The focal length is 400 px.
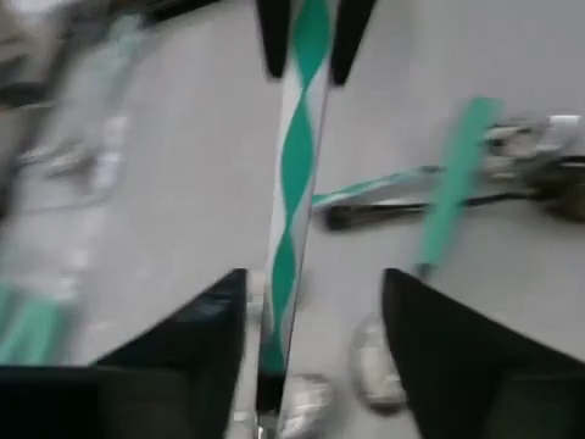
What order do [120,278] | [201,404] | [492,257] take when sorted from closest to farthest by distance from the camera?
[201,404] → [492,257] → [120,278]

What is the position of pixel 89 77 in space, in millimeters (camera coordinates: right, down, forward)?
(-234, -164, 443)

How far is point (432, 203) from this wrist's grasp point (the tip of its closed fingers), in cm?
14.8

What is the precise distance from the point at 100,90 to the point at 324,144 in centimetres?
27.7

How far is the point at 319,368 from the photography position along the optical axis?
0.748 ft

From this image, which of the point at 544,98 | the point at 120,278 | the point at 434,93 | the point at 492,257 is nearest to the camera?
the point at 492,257

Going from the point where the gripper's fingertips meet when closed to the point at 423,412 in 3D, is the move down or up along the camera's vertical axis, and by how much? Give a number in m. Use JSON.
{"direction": "down", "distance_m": 0.020}

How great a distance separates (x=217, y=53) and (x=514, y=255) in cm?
31.9

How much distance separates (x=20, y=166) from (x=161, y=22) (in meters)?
0.228

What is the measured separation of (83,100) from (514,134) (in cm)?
41.6

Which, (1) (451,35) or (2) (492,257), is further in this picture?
(1) (451,35)

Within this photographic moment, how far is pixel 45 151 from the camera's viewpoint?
40.3cm

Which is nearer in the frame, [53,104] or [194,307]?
[194,307]

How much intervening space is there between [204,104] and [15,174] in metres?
0.240

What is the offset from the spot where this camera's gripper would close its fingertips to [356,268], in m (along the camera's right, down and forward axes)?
(0.034, 0.011, 0.136)

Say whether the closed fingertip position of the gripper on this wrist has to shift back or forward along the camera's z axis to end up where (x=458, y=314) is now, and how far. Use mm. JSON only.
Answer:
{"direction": "back", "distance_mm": 32}

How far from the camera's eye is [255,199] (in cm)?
29.6

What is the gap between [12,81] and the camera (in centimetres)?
47.9

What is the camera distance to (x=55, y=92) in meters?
0.465

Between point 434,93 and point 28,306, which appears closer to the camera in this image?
point 434,93

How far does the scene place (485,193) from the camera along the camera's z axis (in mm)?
234

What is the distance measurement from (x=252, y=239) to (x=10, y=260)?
0.879ft

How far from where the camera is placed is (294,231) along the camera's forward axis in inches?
3.74

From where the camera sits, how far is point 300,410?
206mm

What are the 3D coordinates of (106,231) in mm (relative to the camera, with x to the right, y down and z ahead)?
(-165, 10, 343)

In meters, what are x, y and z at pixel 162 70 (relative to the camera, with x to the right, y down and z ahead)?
(-0.138, -0.159, 0.413)

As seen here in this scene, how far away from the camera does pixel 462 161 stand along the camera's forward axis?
233 millimetres
